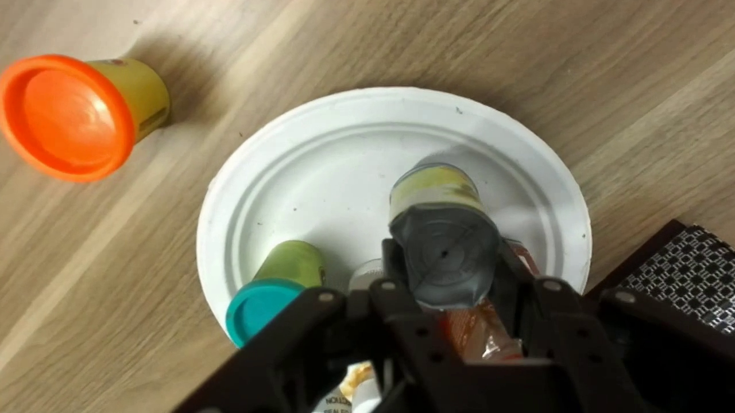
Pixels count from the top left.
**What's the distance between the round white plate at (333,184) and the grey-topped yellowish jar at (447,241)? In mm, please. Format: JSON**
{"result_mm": 93}

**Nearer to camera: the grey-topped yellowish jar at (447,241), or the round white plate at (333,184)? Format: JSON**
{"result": "grey-topped yellowish jar"}

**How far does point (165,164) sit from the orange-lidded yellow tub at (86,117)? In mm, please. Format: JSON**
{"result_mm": 63}

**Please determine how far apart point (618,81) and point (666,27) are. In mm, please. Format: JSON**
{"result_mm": 29}

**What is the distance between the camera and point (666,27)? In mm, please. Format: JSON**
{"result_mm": 194}

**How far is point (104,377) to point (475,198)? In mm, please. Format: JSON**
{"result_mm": 301}

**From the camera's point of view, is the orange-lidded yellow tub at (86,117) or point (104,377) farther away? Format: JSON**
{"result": "point (104,377)"}

